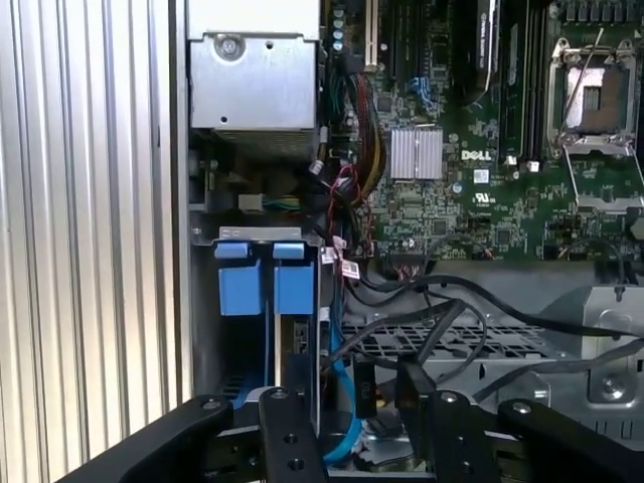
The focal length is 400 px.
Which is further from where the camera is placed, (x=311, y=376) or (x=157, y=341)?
(x=157, y=341)

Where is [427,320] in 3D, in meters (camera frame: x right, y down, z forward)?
(0.097, 0.068, 0.366)

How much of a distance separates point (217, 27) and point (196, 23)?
0.010 m

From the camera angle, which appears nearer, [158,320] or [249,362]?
[249,362]

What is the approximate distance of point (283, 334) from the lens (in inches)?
8.89

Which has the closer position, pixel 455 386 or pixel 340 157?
pixel 455 386

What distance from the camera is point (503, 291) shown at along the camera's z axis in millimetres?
374

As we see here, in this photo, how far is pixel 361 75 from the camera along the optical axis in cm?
27.6

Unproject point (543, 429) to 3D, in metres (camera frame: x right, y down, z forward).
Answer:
(0.055, 0.045, 0.097)

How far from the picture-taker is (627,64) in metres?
0.345

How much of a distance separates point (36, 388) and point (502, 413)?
0.421m

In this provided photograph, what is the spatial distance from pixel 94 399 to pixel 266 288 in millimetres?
261

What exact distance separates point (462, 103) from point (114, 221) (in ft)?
1.049

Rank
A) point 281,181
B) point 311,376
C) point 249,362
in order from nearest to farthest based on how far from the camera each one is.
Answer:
point 311,376
point 249,362
point 281,181

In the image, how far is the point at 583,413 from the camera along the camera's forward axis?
28.7 cm

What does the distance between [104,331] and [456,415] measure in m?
0.360

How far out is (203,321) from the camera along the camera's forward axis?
242 millimetres

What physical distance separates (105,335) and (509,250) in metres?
0.381

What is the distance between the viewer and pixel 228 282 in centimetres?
21.7

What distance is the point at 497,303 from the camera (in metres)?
0.362

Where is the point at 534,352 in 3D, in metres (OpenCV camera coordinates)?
(0.160, 0.079, 0.296)

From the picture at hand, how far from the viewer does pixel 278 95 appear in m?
0.201

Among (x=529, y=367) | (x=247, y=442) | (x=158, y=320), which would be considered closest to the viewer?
(x=247, y=442)
